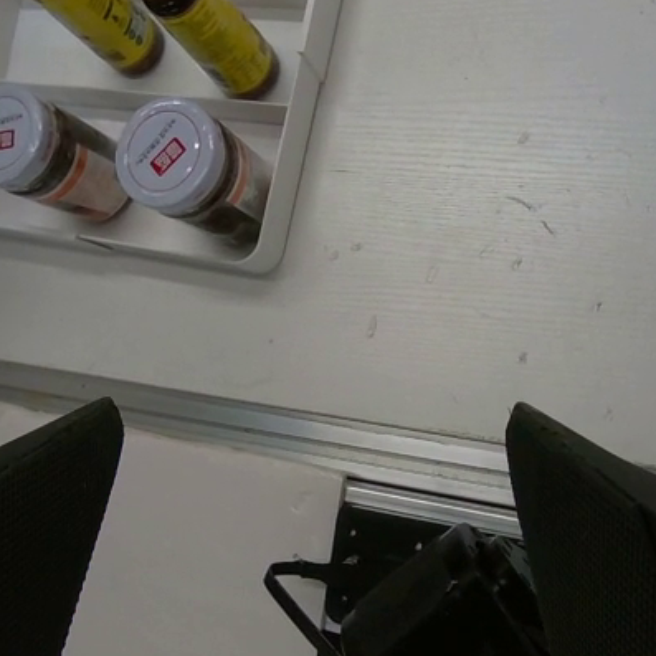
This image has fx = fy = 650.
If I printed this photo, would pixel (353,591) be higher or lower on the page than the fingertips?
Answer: Lower
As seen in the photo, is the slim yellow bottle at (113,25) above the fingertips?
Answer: Yes
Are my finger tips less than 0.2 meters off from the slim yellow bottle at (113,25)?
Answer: No
